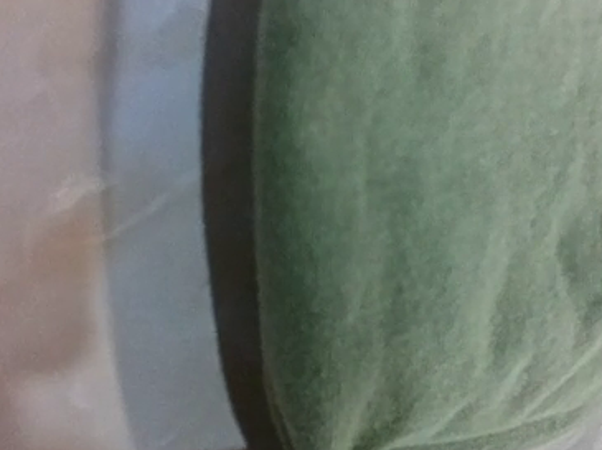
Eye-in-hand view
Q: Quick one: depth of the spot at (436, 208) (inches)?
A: 3.2 in.
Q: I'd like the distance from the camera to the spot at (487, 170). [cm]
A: 8.4 cm.
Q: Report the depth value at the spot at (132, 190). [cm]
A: 6.3 cm.
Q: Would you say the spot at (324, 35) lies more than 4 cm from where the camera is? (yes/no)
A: Yes.
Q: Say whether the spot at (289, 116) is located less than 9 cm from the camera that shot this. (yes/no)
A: Yes.
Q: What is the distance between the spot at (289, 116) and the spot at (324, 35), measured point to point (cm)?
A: 1.0 cm.
